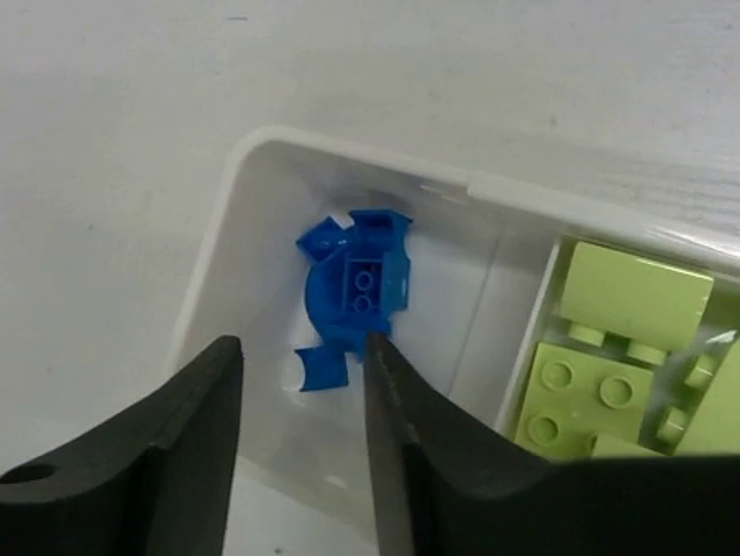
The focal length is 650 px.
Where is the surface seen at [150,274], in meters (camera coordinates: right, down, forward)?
(-0.095, -0.001, 0.273)

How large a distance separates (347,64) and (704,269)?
0.496 feet

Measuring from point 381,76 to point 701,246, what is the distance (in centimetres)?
13.8

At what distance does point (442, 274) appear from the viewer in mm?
227

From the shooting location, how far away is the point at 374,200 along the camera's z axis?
0.22 meters

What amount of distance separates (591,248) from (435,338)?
7.6cm

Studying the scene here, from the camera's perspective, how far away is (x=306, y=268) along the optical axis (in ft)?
0.79

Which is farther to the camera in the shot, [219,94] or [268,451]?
[219,94]

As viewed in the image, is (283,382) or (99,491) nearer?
(99,491)

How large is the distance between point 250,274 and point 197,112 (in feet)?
0.32

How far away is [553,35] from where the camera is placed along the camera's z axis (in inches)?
8.82

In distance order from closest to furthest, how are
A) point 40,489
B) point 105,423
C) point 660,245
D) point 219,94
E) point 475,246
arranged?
point 40,489
point 105,423
point 660,245
point 475,246
point 219,94

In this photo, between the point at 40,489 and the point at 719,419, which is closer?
the point at 40,489

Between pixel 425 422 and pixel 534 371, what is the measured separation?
106 mm

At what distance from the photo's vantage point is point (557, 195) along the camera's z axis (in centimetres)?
15.8

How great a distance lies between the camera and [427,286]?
228 mm

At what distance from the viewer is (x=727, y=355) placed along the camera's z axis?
165 millimetres

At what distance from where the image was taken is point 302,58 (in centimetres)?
25.7

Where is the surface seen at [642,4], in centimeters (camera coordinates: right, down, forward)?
(8.9, -9.0, 21.5)

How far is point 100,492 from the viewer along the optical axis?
6.2 centimetres

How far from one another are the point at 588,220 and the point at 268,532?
0.17 m

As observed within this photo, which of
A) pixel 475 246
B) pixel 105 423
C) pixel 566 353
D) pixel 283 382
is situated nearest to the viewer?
pixel 105 423

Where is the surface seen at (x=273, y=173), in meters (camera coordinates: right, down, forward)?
(-0.031, -0.033, 0.204)
